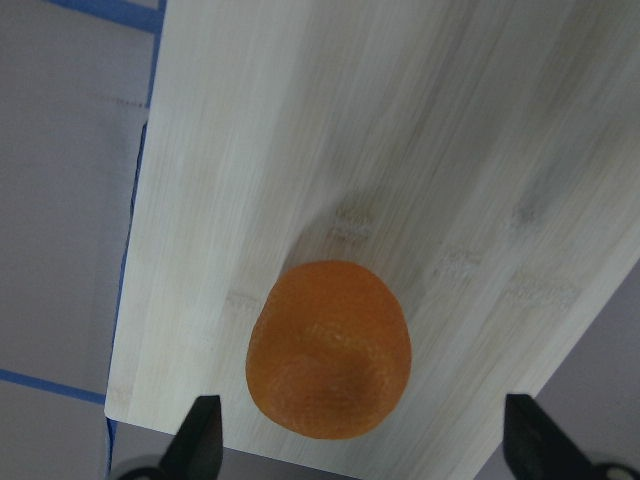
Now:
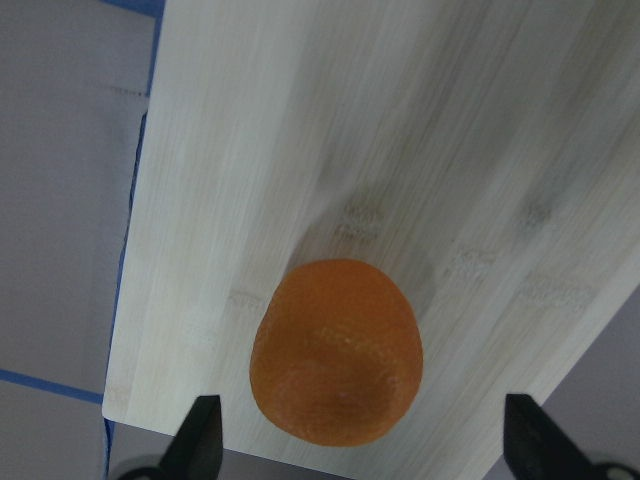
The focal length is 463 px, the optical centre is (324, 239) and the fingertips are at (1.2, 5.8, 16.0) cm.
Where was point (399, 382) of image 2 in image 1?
[387, 376]
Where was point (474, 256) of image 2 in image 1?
[461, 257]
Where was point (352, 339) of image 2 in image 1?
[342, 336]
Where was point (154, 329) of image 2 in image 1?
[155, 330]
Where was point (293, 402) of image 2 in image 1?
[287, 396]
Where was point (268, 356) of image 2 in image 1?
[263, 352]
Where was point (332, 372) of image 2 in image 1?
[324, 367]
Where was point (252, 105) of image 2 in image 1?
[247, 113]
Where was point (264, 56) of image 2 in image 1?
[258, 66]
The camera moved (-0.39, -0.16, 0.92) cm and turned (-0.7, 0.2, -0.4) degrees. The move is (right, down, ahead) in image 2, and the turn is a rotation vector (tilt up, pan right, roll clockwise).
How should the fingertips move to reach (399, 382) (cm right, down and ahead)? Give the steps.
Same point in image 1: (387, 376)
Lens distortion: small
Corrected for the turn = (387, 376) rotated by (0.7, -0.2, 0.4) degrees = (384, 370)
Parallax in x = 384 − 399 = -15 px
Pixels from centre = 384 − 324 = 60 px
Depth = (focal length × move right − pixels from centre × move ahead) ÷ parallax = (463 × (-0.39) − 60 × 0.92) ÷ (-15) = (-180.57 − 55.2) ÷ (-15) = -235.77 ÷ (-15) = 15.7 cm
Right of the camera = (x − centre x) × depth ÷ focal length = (399 − 324) × 15.7 ÷ 463 = 2.5 cm
Down from the camera = (y − centre y) × depth ÷ focal length = (382 − 239) × 15.7 ÷ 463 = 4.8 cm
From the fingertips = (right, down, depth) − fingertips = (2.5, 4.8, 15.7) − (1.2, 5.8, 16.0) = (1.3, -1.0, -0.3) cm
Between the fingers? yes
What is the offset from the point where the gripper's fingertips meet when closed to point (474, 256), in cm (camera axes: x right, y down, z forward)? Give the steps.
Same point in image 1: (461, 257)
Lens distortion: small
Corrected for the turn = (461, 257) rotated by (0.7, -0.2, 0.4) degrees = (459, 252)
Parallax in x = 459 − 474 = -15 px
Pixels from centre = 459 − 324 = 135 px
Depth = (focal length × move right − pixels from centre × move ahead) ÷ parallax = (463 × (-0.39) − 135 × 0.92) ÷ (-15) = (-180.57 − 124.2) ÷ (-15) = -304.77 ÷ (-15) = 20.3 cm
Right of the camera = (x − centre x) × depth ÷ focal length = (474 − 324) × 20.3 ÷ 463 = 6.6 cm
Down from the camera = (y − centre y) × depth ÷ focal length = (256 − 239) × 20.3 ÷ 463 = 0.7 cm
From the fingertips = (right, down, depth) − fingertips = (6.6, 0.7, 20.3) − (1.2, 5.8, 16.0) = (5.4, -5.1, 4.3) cm
Between the fingers? no
